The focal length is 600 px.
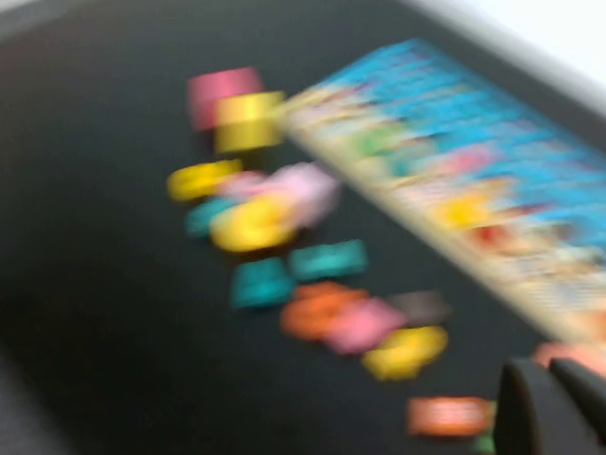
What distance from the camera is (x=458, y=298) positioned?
44.3 cm

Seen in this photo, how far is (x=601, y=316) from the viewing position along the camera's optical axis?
443 millimetres

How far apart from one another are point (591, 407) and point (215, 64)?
54.8cm

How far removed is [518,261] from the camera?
0.467 m

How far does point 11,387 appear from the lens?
0.376 meters

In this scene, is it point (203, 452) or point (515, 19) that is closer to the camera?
point (203, 452)

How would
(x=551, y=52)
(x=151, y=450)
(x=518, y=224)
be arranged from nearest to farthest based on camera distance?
(x=151, y=450), (x=518, y=224), (x=551, y=52)

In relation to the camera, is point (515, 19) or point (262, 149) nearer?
point (262, 149)

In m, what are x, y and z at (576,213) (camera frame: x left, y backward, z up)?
(-0.224, -0.499, 0.011)

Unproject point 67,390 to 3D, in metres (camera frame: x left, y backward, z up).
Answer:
(0.148, -0.377, -0.103)

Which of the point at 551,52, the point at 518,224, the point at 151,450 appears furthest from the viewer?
the point at 551,52

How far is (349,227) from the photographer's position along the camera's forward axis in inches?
18.72

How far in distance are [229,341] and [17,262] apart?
0.548 feet

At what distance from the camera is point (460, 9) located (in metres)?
0.680

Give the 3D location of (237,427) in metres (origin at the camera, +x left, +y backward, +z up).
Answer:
(0.040, -0.370, -0.124)

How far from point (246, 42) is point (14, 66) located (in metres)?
0.221

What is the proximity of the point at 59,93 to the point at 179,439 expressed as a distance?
345 millimetres

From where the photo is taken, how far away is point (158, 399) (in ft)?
1.238

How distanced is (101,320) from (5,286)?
0.248ft

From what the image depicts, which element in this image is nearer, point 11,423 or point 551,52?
point 11,423

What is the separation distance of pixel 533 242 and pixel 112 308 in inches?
12.68

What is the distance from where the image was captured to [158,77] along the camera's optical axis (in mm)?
573

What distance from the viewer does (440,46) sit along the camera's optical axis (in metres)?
0.635
